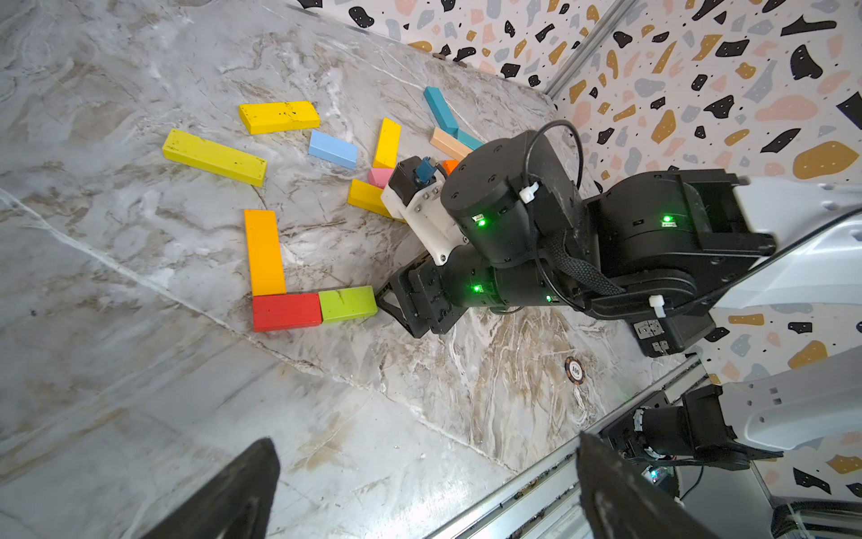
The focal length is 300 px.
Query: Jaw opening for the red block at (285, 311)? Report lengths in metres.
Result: About 0.032 metres across.
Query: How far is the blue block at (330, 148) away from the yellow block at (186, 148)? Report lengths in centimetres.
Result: Roughly 15.0 centimetres.
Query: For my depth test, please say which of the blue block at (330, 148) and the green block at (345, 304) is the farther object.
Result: The blue block is deeper.
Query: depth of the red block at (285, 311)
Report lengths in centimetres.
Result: Somewhere near 29.2 centimetres.
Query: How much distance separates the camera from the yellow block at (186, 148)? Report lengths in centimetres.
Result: That's 31.0 centimetres.
